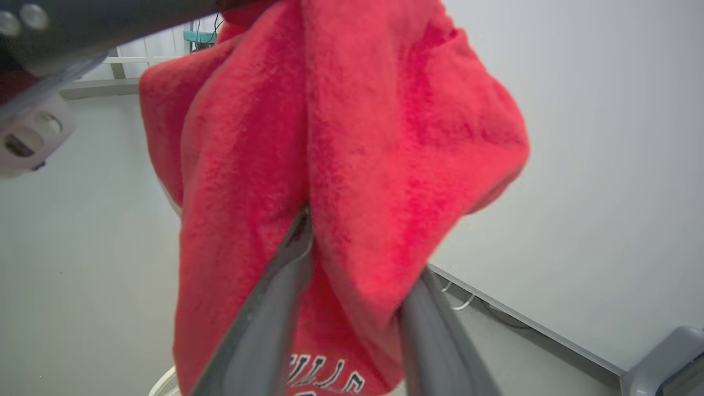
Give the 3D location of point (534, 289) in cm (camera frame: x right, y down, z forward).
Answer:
(39.7, 19.9, 56.5)

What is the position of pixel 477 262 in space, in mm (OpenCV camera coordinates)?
(302, 156, 630)

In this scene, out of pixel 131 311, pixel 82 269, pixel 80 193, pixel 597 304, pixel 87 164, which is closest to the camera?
pixel 597 304

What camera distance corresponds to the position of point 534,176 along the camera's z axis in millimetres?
498

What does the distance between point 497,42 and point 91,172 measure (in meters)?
1.477

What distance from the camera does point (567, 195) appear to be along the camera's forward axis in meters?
0.473

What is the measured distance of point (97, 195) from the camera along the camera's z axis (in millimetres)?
966

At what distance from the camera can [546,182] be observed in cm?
48.8

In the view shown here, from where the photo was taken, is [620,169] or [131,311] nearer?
[620,169]

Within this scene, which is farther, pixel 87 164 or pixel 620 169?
pixel 87 164

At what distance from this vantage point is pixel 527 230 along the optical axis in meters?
0.537

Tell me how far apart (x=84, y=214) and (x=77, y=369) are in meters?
0.604

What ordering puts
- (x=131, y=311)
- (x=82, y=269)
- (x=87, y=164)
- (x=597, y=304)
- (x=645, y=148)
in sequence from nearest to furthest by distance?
(x=645, y=148) → (x=597, y=304) → (x=131, y=311) → (x=82, y=269) → (x=87, y=164)

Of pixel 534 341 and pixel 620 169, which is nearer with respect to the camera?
pixel 620 169

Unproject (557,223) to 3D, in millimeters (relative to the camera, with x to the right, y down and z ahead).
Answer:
(394, 51, 497)

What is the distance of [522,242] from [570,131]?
23.2cm

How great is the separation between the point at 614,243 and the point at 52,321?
1.140 meters

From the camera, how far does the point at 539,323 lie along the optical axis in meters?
0.582

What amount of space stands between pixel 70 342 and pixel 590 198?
1041 mm

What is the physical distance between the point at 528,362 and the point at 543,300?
153 mm

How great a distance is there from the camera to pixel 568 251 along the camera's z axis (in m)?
0.500

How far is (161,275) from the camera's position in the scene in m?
0.693

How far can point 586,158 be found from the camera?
43.9 cm
